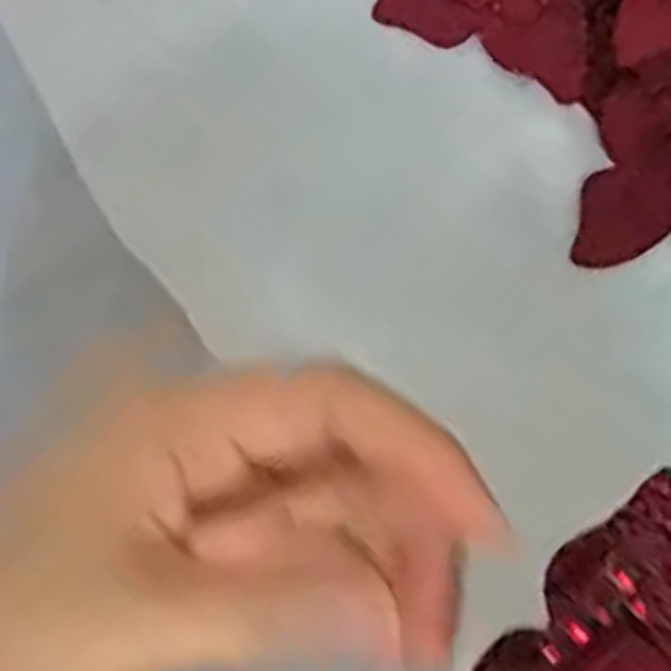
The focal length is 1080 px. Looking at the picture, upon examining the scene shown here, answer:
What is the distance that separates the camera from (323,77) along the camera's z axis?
395mm

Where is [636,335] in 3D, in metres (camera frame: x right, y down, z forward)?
(0.097, -0.001, 0.368)

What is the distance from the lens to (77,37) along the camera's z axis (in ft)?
1.321

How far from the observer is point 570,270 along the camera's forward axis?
378 millimetres

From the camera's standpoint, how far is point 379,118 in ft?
1.285

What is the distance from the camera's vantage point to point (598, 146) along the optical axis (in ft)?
1.288

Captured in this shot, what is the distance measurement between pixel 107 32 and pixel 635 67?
0.632 ft

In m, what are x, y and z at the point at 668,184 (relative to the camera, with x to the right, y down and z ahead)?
(0.112, -0.053, 0.383)

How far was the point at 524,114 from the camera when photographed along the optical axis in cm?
39.6

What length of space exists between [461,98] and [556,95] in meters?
0.034

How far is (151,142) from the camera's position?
1.260ft

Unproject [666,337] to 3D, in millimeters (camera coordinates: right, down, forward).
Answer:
(106, -1, 366)

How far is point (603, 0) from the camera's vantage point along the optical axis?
0.386 metres

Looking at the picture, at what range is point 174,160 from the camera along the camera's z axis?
1.252 feet

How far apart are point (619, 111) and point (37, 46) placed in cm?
21.8
